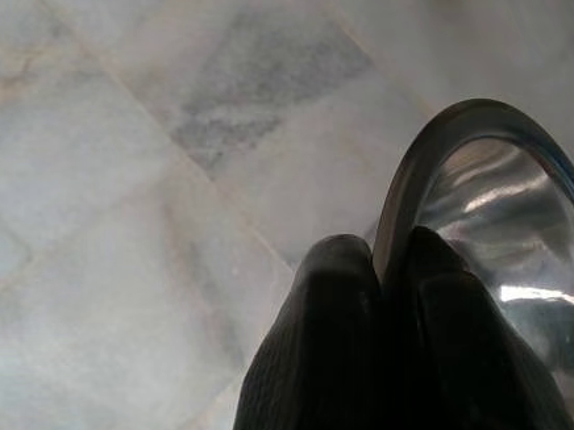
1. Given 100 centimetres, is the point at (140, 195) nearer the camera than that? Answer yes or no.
Yes.
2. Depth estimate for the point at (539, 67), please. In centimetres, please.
It's about 64.7 centimetres away.
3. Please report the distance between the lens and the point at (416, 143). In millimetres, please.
Around 102 millimetres.
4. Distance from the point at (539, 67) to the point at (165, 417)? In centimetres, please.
That's roughly 64.2 centimetres.
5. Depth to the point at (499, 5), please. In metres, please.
I'd say 0.655 metres.
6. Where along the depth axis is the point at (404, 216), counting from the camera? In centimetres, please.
Looks like 9.0 centimetres.
